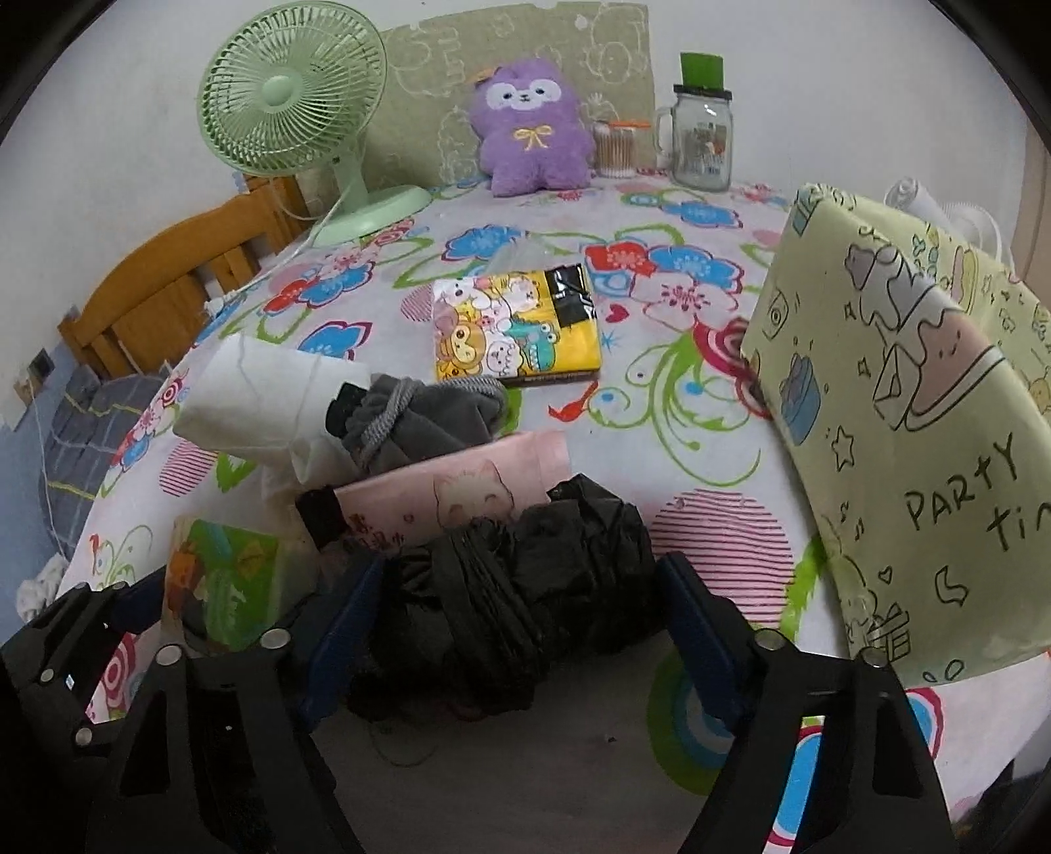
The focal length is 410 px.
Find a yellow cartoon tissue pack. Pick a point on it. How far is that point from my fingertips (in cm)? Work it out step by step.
Where the fingertips would meet: pixel (525, 561), depth ≈ 12.9 cm
Yellow cartoon tissue pack: pixel (516, 329), depth ≈ 17.2 cm
Ahead = object depth - fingertip depth = 17.2 - 12.9 = 4.3 cm
Right of the fingertips ≈ -0.3 cm
Down from the fingertips ≈ -8.9 cm
Straight-line distance = sqrt(ahead^2 + right^2 + down^2) = sqrt(4.3^2 + (-0.3)^2 + (-8.9)^2) = 9.9 cm
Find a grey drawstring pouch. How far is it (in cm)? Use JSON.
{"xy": [421, 421], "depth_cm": 13.7}
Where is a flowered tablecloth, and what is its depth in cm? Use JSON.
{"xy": [657, 395], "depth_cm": 17.5}
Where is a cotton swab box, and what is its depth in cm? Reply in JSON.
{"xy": [615, 148], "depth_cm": 40.2}
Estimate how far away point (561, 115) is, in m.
0.35
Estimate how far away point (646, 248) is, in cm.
27.4
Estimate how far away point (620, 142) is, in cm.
39.3
